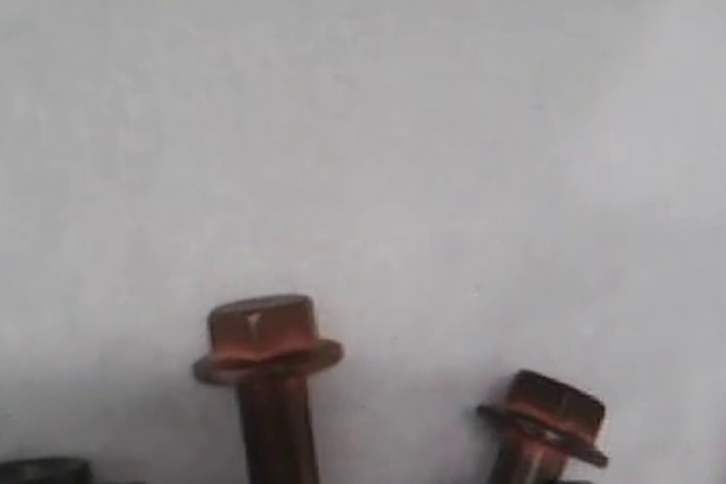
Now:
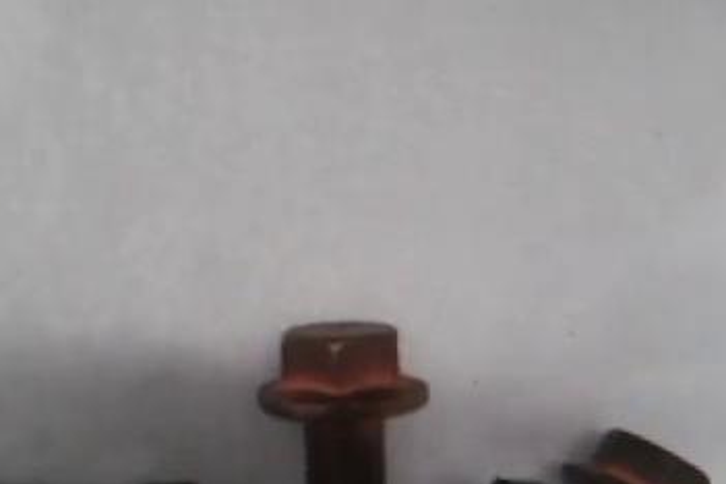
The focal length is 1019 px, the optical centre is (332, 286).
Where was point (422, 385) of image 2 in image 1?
[337, 345]
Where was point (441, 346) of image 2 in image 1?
[360, 311]
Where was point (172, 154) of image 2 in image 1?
[97, 163]
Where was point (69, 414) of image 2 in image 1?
[27, 401]
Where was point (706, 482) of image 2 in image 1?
[600, 408]
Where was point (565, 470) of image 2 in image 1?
[479, 411]
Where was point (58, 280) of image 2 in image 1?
[5, 284]
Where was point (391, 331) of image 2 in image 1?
[306, 300]
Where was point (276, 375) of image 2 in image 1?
[207, 349]
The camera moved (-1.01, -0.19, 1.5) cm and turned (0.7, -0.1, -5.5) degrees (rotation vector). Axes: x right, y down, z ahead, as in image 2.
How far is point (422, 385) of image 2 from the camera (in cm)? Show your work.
In image 1: (337, 345)
Lens distortion: small
Without the rotation = (337, 345) rotated by (-0.7, 0.1, 5.5) degrees = (333, 358)
Disparity in x = 333 − 422 = -89 px
Pixels from centre = 333 − 332 = 1 px
Depth = (focal length × move right − pixels from centre × move ahead) / disparity = (1019 × (-1.01) − 1 × 1.5) / (-89) = (-1029.19 − 1.5) / (-89) = -1030.69 / (-89) = 11.6 cm
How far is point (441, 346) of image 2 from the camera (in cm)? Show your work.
In image 1: (360, 311)
Lens distortion: small
Without the rotation = (360, 311) rotated by (-0.7, 0.1, 5.5) degrees = (359, 326)
Disparity in x = 359 − 441 = -82 px
Pixels from centre = 359 − 332 = 27 px
Depth = (focal length × move right − pixels from centre × move ahead) / disparity = (1019 × (-1.01) − 27 × 1.5) / (-82) = (-1029.19 − 40.5) / (-82) = -1069.69 / (-82) = 13.0 cm
